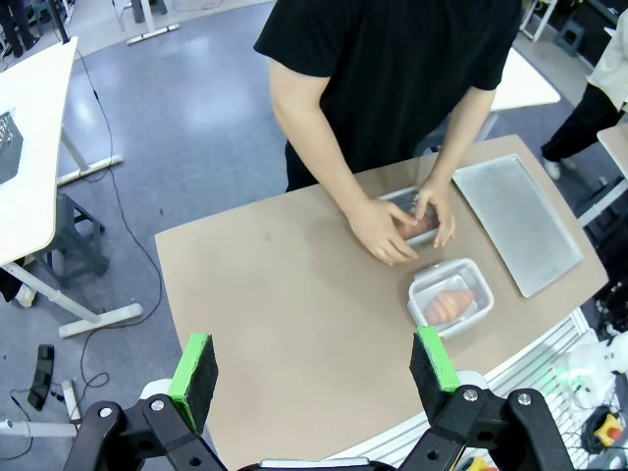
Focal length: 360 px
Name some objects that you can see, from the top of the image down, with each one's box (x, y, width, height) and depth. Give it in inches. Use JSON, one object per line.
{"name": "gray stool", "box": [554, 19, 31, 37], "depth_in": 124.3}
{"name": "white table", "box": [0, 38, 141, 300], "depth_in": 41.7}
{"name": "white table", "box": [476, 48, 84, 93], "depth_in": 49.2}
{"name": "silver metal tray", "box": [453, 154, 130, 143], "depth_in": 35.3}
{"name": "clear plastic container", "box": [380, 186, 58, 61], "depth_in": 34.5}
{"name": "gray stool", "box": [34, 194, 75, 94], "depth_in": 52.7}
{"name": "clear plastic container", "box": [408, 259, 87, 80], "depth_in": 31.4}
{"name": "black plastic part", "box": [27, 344, 27, 67], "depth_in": 50.5}

